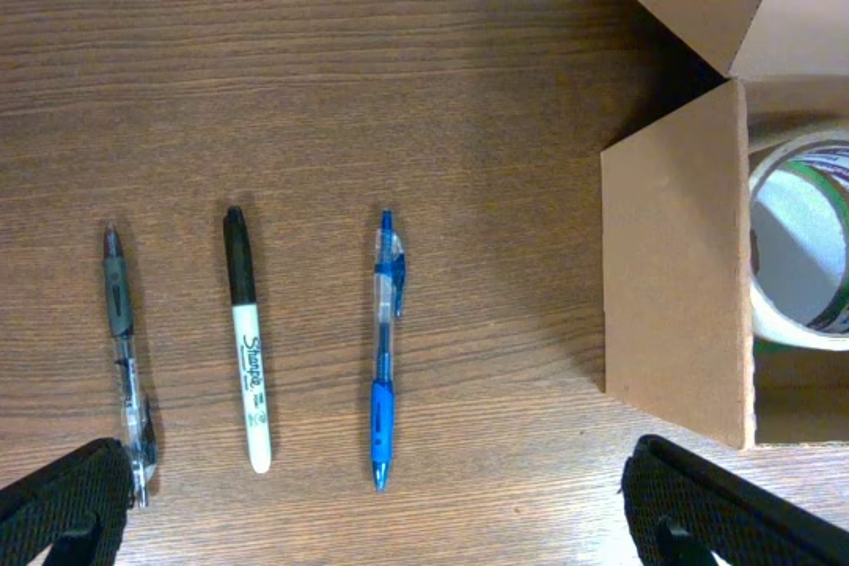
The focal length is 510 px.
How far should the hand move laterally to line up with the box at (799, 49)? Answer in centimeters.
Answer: 14.9 to the right
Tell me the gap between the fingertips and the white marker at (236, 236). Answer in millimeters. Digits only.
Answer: 190
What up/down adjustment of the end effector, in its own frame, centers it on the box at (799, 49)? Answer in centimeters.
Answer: 6.8 up
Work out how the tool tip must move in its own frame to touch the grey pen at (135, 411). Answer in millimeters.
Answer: 127 to the left, 100 down, 134 forward
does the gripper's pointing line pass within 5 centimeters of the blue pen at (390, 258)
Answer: yes
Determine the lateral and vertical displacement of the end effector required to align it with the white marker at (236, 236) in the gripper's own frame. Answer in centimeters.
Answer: 7.6 to the left, 2.0 down
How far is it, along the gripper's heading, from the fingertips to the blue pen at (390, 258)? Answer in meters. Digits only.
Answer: 0.173
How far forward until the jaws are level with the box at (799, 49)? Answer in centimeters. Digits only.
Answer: 13.0
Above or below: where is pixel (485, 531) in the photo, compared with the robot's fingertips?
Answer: below
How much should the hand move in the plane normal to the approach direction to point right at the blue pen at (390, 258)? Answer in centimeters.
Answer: 0.3 to the right, 3.2 down
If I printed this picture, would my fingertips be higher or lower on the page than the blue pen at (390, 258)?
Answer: lower
